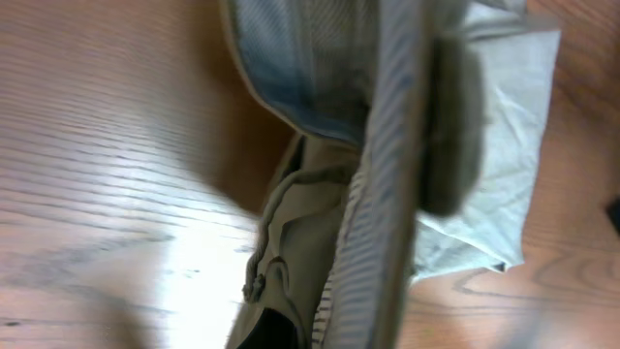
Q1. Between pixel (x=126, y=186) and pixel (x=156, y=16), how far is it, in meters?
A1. It comes to 0.109 m.

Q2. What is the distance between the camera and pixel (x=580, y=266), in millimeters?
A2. Around 463 mm.

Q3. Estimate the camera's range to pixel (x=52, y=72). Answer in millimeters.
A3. It's 174 mm away.

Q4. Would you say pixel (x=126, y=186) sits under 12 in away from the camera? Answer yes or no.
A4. Yes

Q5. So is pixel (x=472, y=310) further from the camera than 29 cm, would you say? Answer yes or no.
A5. Yes

